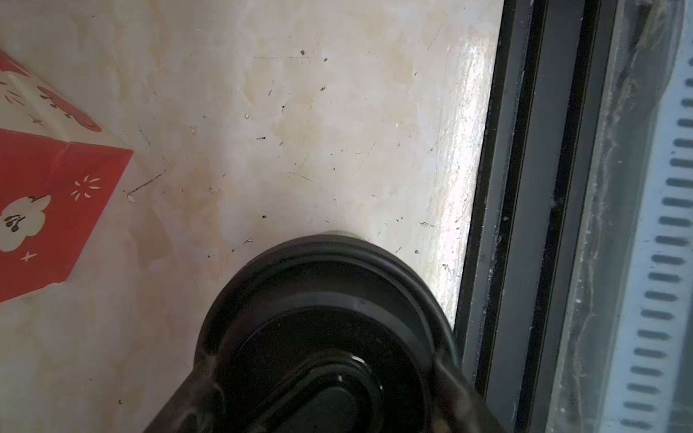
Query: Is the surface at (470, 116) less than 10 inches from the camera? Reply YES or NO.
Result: YES
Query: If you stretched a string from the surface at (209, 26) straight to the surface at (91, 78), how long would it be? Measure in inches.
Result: I get 3.7 inches.
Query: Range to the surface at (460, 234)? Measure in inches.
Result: Around 8.5 inches.
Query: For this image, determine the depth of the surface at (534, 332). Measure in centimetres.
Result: 22.0 centimetres.
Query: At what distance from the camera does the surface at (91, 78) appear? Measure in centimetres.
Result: 20.3 centimetres, roughly.
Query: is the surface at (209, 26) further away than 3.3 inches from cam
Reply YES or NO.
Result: YES
